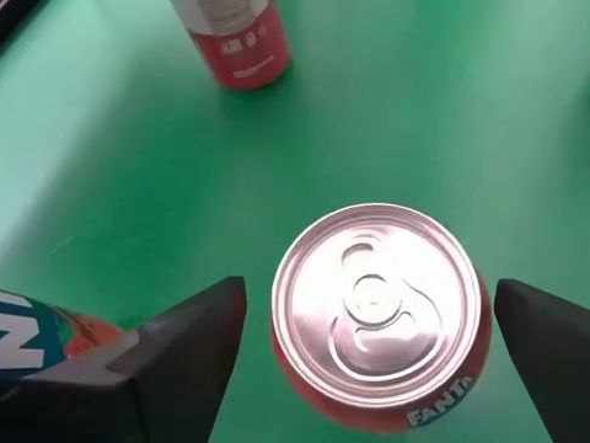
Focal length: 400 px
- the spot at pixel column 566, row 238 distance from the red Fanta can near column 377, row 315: 17.3 cm.
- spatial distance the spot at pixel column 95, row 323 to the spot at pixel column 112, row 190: 11.5 cm.
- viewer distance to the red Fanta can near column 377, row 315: 9.8 cm.
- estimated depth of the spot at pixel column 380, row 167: 25.8 cm.
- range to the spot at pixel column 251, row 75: 29.5 cm.
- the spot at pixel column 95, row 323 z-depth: 22.2 cm.
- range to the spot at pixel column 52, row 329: 18.2 cm.
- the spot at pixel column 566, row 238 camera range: 21.0 cm.
